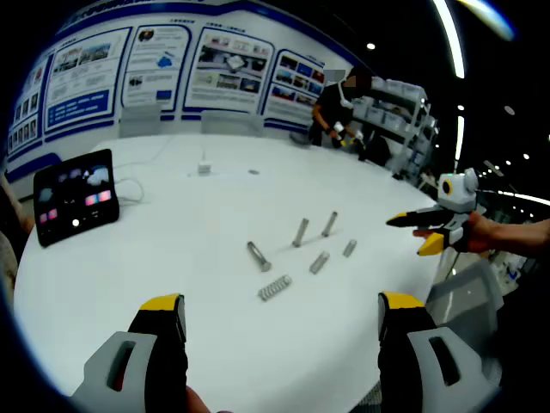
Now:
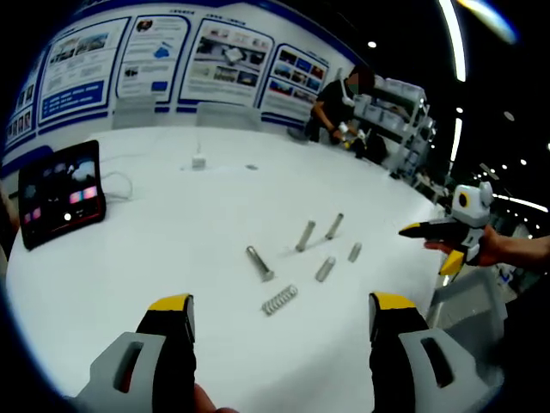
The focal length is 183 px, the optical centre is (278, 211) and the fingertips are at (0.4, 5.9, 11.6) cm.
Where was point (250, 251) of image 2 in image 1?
[250, 246]
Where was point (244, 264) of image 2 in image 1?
[244, 258]
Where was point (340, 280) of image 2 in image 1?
[334, 273]
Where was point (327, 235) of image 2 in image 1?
[323, 232]
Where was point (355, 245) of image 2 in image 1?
[350, 242]
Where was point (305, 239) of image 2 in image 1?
[300, 235]
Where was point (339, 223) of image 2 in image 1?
[333, 221]
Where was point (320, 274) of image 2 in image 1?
[314, 267]
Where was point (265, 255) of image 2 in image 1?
[263, 249]
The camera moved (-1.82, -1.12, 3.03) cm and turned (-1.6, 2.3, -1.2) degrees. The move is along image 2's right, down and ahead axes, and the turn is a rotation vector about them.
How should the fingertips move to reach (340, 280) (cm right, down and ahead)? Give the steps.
Same point in image 1: (334, 273)
Lens distortion: too large to triangulate
Depth: about 26.6 cm
Right of the camera: about 10.0 cm
Down from the camera: about 11.2 cm
From the fingertips = (right, down, depth) - fingertips = (10.0, 11.2, 26.6) - (0.4, 5.9, 11.6) = (9.6, 5.3, 15.0) cm
Between the fingers? no
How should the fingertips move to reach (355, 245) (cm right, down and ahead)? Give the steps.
Same point in image 1: (350, 242)
Lens distortion: too large to triangulate
Depth: about 33.9 cm
Right of the camera: about 15.4 cm
Down from the camera: about 6.9 cm
From the fingertips = (right, down, depth) - fingertips = (15.4, 6.9, 33.9) - (0.4, 5.9, 11.6) = (15.0, 1.0, 22.3) cm
Between the fingers? no
